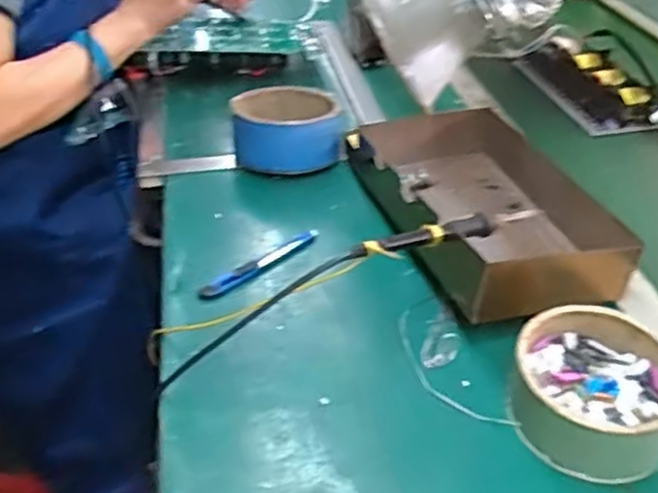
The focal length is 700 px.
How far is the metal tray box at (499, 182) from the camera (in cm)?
68.7
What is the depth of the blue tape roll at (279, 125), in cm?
81.1
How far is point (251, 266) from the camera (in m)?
0.64
